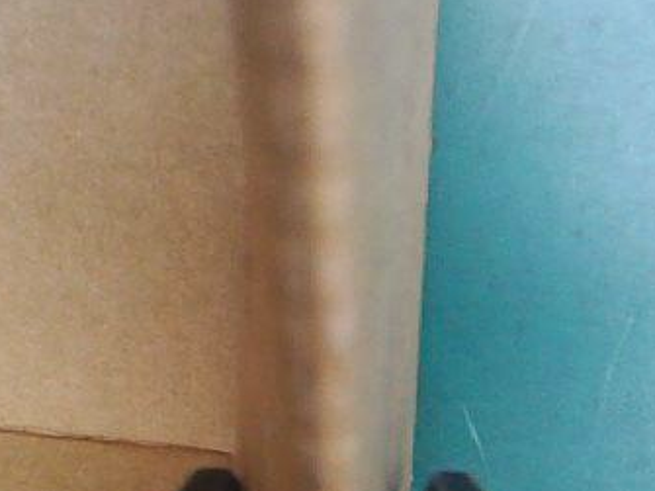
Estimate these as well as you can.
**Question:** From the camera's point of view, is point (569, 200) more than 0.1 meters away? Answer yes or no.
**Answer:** Yes.

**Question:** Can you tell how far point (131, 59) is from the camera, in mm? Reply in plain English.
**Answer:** The z-distance from the camera to point (131, 59) is 178 millimeters.

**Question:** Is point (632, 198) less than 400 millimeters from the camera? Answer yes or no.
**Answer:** Yes.

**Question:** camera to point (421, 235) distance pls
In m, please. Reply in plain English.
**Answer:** Relative to the camera, point (421, 235) sits at a depth of 0.173 meters.

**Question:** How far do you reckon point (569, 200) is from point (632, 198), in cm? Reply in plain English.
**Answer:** As the crow flies, point (569, 200) to point (632, 198) is 1.1 centimeters.

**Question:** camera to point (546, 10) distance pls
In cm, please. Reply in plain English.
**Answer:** The estimated depth of point (546, 10) from the camera is 16.8 centimeters.

